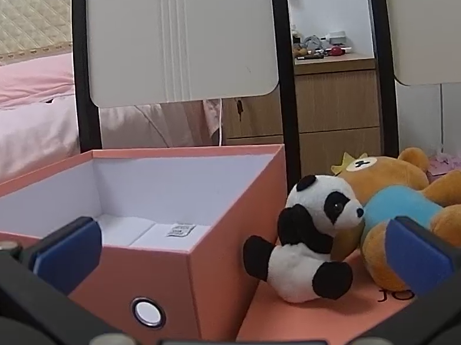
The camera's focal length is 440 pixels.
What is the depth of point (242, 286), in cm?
33.7
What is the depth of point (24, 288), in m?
0.069
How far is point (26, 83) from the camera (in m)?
1.107
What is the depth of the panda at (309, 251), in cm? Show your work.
True size ≈ 9.6 cm
Edges: (275, 290), (356, 198)
Size in pixels = √((356 - 275)² + (290 - 198)²) = 123 px
Distance = focal length × true size / size in pixels = 440 × 9.6 / 123 = 34.3 cm
